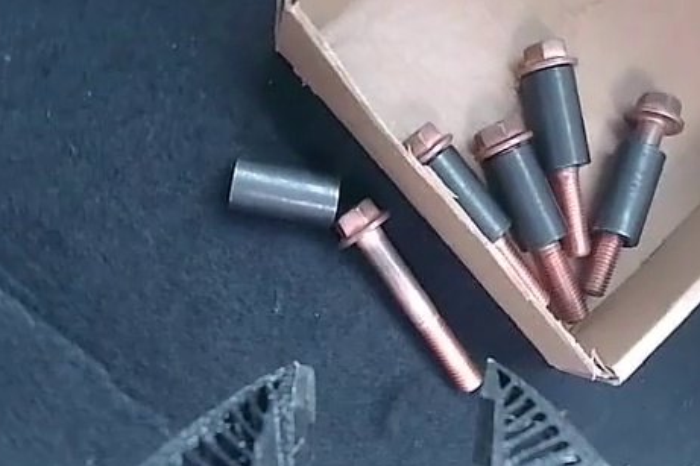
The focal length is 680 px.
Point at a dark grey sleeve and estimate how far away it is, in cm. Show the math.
Location: (281, 192)
Endpoints: (229, 181), (337, 203)
Size in pixels = √((337 − 229)² + (203 − 181)²) = 110 px
Physical size ≈ 3.5 cm
Depth = focal length × physical size ÷ size in pixels = 680 × 3.5 ÷ 110 = 21.6 cm
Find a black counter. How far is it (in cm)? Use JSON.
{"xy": [32, 93], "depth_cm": 22.1}
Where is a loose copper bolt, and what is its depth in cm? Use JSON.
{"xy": [409, 298], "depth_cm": 23.3}
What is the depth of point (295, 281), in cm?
23.4
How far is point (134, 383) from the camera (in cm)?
22.4
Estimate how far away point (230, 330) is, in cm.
23.0
